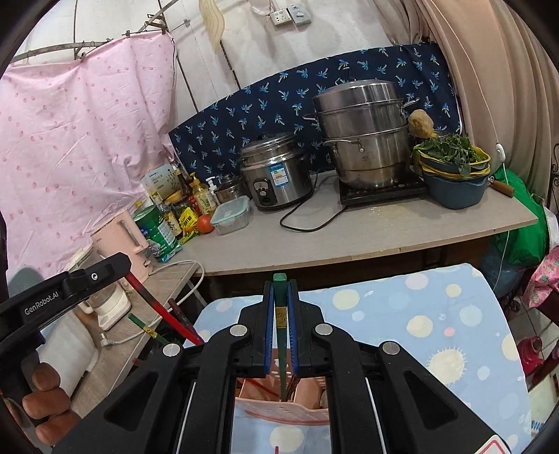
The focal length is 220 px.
Next: depth of the point at (137, 224) minus depth of the holder at pixel (280, 409). Give it in m. 0.498
Is the camera closer to the blue dotted cloth at pixel (437, 314) than to the point at (277, 291)? True or false? false
Measure the straight-line distance from the blue dotted cloth at pixel (437, 314) to the holder at pixel (280, 409). Give it in m. 0.300
Quick check: how far is the point at (137, 224) from the point at (252, 361)? Give it in m. 0.799
Guess how far the point at (343, 318) is from the lens. Give it in m. 0.368
Can you tell how far the point at (252, 361) is from the camera? Give it in m. 0.066
Along the viewing direction, how far away is the point at (301, 349)? Give it in m. 0.070
The point at (136, 163): more than 1.7 m from the lens or not? True or false? false
